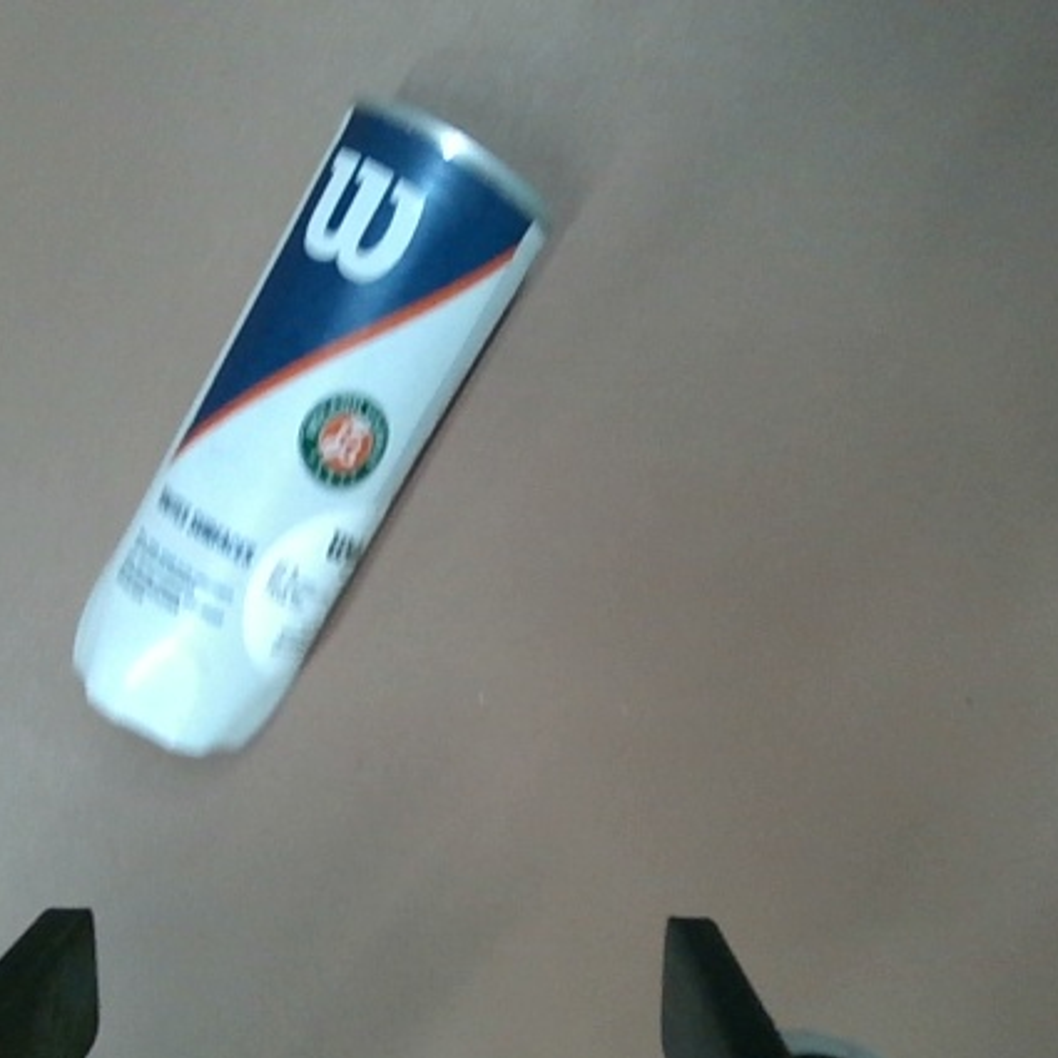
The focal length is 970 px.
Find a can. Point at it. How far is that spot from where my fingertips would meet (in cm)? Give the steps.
Where the fingertips would meet: at (380, 972), depth: about 16.4 cm
Can: at (414, 237), depth: about 28.4 cm
Ahead = object depth - fingertip depth = 28.4 - 16.4 = 12.0 cm
Right of the fingertips: about 0.3 cm
Down from the fingertips: about -17.1 cm
Straight-line distance = sqrt(ahead^2 + right^2 + down^2) = sqrt(12.0^2 + 0.3^2 + (-17.1)^2) = 20.9 cm
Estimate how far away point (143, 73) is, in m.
0.333
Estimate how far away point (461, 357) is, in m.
0.310
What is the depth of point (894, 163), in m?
0.356
